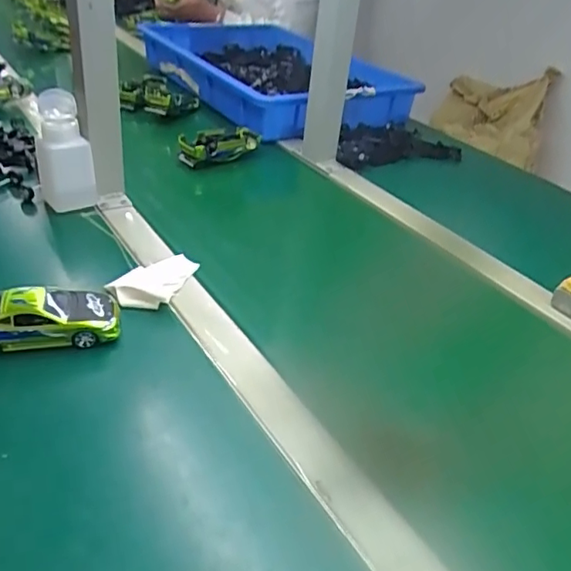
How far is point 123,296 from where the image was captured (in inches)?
20.81

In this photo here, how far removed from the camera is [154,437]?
0.41 metres

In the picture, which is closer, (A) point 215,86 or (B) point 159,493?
(B) point 159,493

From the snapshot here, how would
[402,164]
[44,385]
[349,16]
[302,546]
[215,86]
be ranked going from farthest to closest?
[215,86] → [402,164] → [349,16] → [44,385] → [302,546]

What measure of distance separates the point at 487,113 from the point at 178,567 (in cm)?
160.7

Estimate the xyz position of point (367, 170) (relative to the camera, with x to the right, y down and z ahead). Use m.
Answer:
(0.125, -0.174, 0.847)

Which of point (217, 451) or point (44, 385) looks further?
point (44, 385)

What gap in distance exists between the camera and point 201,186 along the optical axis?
32.53 inches

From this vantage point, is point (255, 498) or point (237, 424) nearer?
point (255, 498)

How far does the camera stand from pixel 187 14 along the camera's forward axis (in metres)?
1.38

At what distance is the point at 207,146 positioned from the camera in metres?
0.82

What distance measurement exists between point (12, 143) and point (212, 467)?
0.60 m

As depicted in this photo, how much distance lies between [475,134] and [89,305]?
1.41 meters

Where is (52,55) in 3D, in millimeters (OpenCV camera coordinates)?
(-577, -567, 1381)

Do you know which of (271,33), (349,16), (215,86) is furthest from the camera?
(271,33)

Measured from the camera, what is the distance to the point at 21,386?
1.474ft

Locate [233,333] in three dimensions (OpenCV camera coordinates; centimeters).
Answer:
(-5.0, 4.6, 53.2)

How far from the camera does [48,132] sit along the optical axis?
0.64 metres

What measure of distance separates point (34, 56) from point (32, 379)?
3.677 ft

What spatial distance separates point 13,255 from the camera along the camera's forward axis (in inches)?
25.10

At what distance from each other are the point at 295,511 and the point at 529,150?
4.619 ft

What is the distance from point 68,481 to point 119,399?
0.252ft

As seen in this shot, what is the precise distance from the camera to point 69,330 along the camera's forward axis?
46.6 centimetres
